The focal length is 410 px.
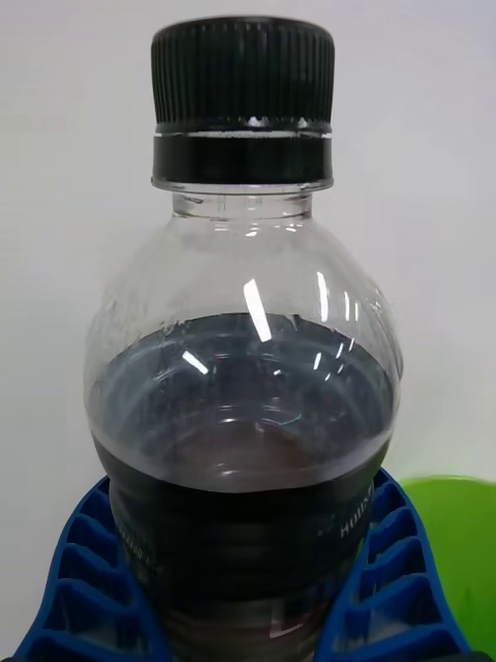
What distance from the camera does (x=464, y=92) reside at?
24.6 cm

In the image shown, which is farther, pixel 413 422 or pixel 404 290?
pixel 413 422

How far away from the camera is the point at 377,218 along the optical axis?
0.240 metres

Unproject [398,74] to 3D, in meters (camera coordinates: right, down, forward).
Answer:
(0.082, -0.140, 0.219)

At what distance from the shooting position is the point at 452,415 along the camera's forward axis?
338 mm

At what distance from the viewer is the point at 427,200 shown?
256 millimetres

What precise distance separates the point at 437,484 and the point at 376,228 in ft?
0.725

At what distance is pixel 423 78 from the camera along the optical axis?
0.745 ft

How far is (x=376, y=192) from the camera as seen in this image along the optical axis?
23.4cm

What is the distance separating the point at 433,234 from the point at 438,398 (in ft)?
0.441

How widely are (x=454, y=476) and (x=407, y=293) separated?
0.170 m

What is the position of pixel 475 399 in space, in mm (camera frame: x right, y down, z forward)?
(197, 57, 347)

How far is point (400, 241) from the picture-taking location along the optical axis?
0.254 meters

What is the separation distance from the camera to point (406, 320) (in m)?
0.279

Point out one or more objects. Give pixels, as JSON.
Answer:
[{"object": "bottle", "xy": [244, 415]}]

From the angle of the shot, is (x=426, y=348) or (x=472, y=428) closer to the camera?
(x=426, y=348)

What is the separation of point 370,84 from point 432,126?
5.4cm

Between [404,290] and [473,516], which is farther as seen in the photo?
[473,516]
